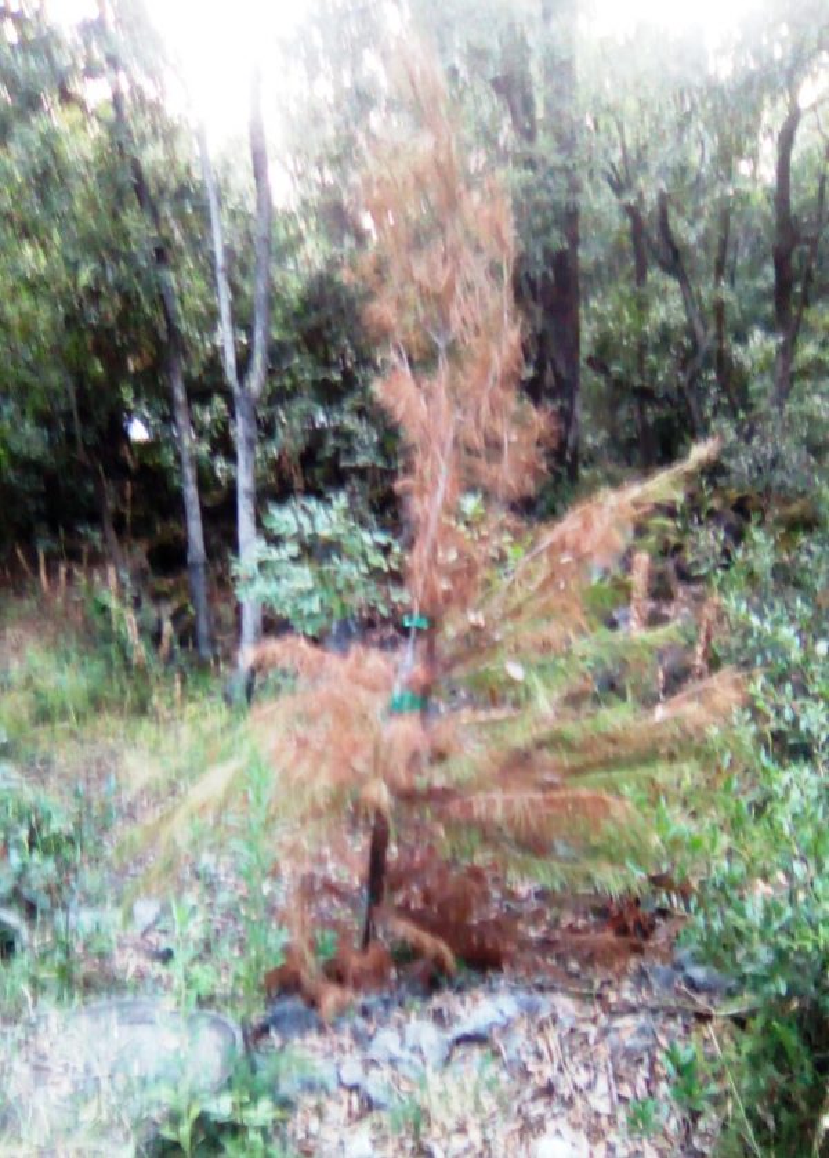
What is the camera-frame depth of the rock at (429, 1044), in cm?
238.1
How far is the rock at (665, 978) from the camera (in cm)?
252.1
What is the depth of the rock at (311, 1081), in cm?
222.2
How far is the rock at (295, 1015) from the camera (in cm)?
241.8
